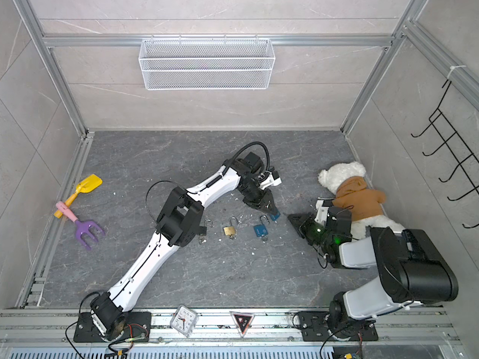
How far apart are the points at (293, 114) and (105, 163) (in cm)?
82.5
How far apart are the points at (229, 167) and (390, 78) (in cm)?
70.7
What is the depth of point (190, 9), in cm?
87.4
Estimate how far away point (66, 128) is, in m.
1.145
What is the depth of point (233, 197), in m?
1.017
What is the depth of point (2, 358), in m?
0.710
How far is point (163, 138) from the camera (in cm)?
120.6
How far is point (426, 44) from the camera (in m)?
0.792
